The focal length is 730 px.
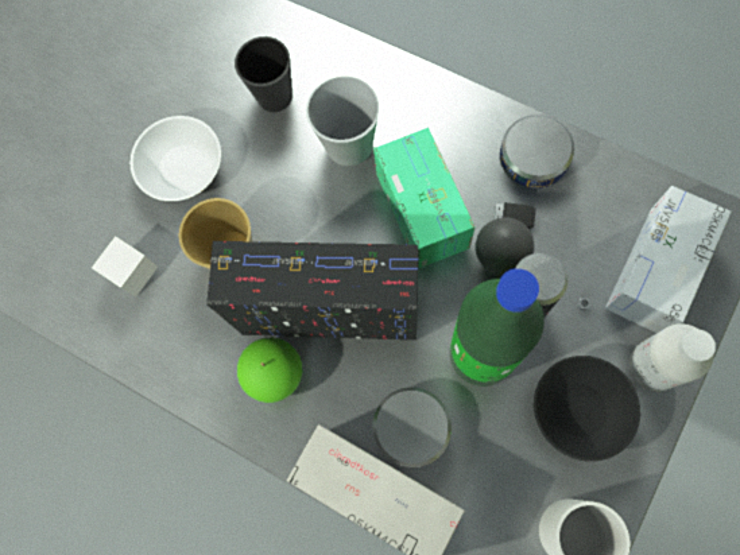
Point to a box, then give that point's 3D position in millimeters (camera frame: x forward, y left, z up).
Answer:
(316,288), at (713, 53, -11)

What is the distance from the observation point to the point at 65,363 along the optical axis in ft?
5.07

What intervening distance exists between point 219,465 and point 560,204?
91.7cm

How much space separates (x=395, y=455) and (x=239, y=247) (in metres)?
0.28

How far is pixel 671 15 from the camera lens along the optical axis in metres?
1.68

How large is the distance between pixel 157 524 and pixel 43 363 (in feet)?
1.39

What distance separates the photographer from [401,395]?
31.69 inches

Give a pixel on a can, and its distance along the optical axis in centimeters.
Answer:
[411, 427], 79.5 centimeters

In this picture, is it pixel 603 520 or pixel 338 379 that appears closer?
pixel 603 520

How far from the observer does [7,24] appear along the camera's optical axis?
1.00 m

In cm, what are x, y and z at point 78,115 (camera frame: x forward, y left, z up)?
(95.9, 38.6, 21.5)

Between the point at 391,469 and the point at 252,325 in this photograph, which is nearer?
the point at 391,469

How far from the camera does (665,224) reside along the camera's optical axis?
799mm

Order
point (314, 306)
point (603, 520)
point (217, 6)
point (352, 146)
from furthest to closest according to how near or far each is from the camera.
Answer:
point (217, 6) > point (352, 146) > point (603, 520) > point (314, 306)

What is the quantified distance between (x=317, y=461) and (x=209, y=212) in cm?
31.5

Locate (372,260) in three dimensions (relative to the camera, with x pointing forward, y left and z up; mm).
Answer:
(717, -3, 16)

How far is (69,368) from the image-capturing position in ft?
5.06

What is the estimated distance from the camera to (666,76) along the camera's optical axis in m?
1.64

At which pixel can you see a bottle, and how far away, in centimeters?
(671, 357), 72.9 centimeters

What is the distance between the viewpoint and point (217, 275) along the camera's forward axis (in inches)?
28.43
